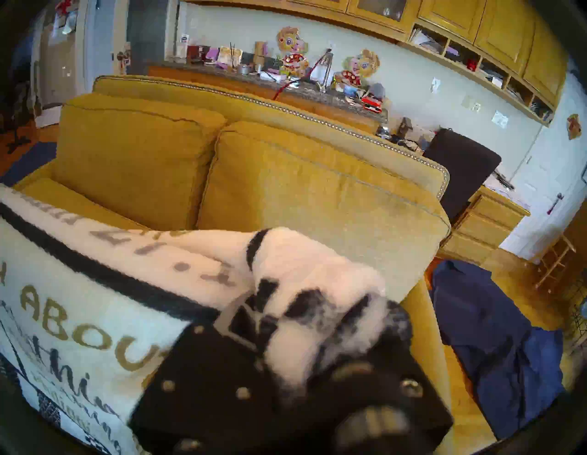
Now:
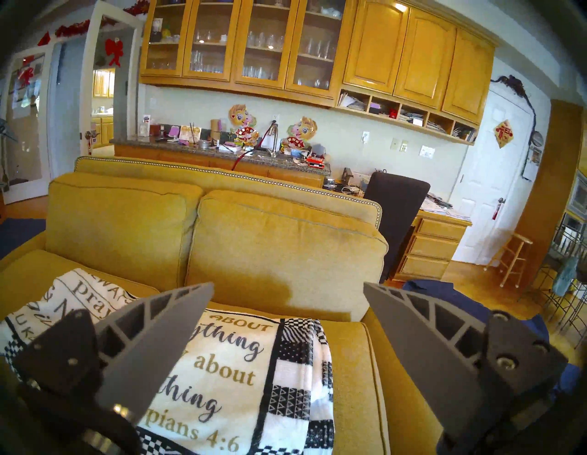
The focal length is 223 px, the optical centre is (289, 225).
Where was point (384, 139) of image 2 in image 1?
[456, 93]
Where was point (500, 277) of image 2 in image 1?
[537, 277]
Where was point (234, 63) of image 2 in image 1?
out of view
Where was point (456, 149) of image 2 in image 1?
[530, 126]
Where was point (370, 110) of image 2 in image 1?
[446, 55]
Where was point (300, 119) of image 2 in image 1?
[360, 51]
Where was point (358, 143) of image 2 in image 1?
[425, 91]
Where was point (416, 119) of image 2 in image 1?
[495, 79]
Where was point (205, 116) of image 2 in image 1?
[249, 39]
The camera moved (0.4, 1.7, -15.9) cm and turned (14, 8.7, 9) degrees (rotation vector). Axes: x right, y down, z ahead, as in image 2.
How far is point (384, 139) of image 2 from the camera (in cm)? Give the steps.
In image 1: (456, 93)
Lens distortion: too large to triangulate
Depth ~ 211.5 cm
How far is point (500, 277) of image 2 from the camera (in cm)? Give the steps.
In image 1: (537, 277)
Lens distortion: too large to triangulate
Depth ~ 238.2 cm
